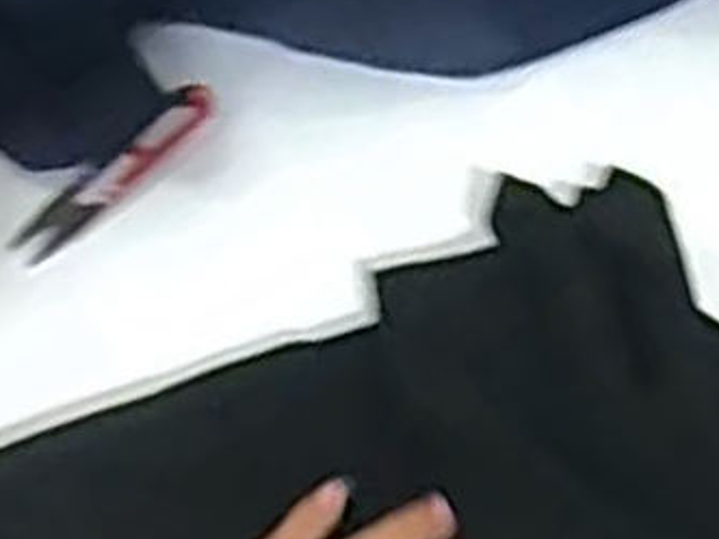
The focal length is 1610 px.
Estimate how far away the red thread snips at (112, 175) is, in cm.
76.2
